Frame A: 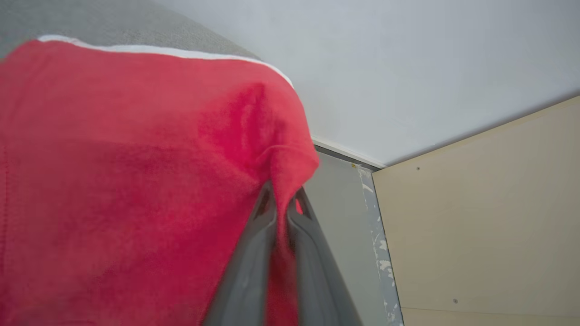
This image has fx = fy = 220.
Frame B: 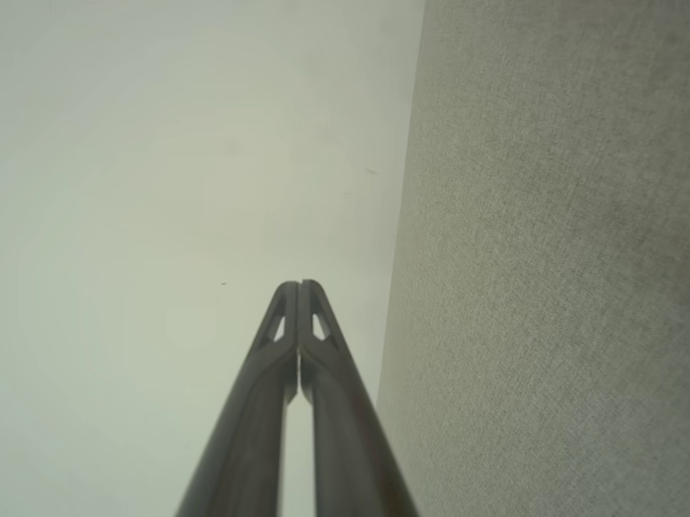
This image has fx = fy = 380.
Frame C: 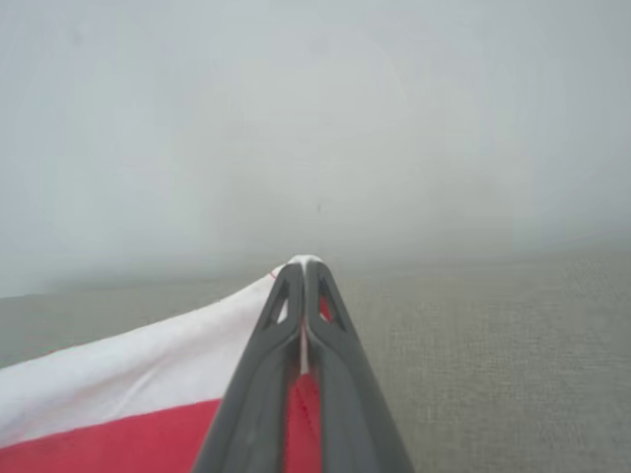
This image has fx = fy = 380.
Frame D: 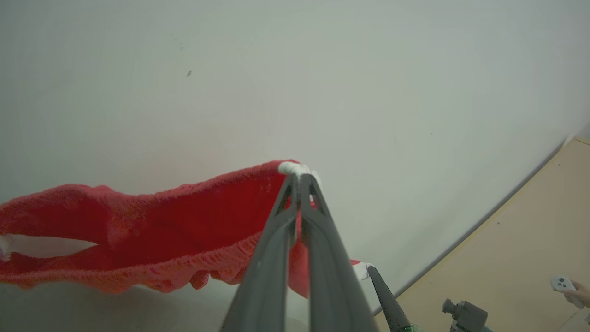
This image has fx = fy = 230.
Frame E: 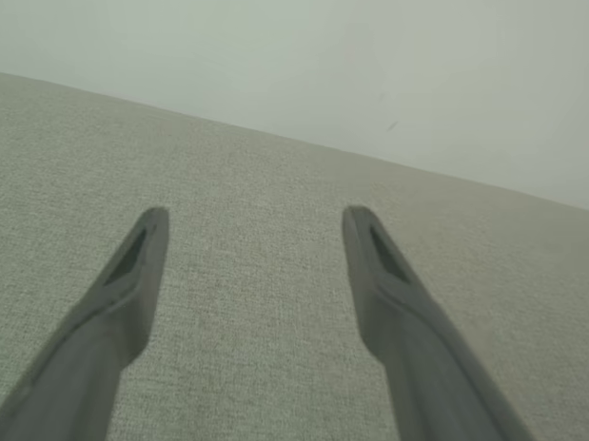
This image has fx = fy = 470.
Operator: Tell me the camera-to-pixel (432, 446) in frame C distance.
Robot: ~0.22 m
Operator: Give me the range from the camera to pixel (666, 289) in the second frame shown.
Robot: ~0.14 m
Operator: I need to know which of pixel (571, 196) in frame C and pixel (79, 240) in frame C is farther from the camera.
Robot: pixel (79, 240) in frame C
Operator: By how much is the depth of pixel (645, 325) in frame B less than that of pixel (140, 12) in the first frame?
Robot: 0.07 m
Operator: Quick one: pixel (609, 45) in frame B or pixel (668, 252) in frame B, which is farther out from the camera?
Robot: pixel (609, 45) in frame B
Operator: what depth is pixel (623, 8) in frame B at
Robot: ~0.16 m
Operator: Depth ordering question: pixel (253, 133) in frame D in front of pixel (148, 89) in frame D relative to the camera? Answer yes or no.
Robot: no
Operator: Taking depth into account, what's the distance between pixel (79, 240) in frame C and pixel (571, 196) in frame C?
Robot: ~0.65 m
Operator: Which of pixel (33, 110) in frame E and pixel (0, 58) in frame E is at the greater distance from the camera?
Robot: pixel (0, 58) in frame E
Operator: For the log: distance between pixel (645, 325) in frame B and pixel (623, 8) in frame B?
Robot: ~0.13 m
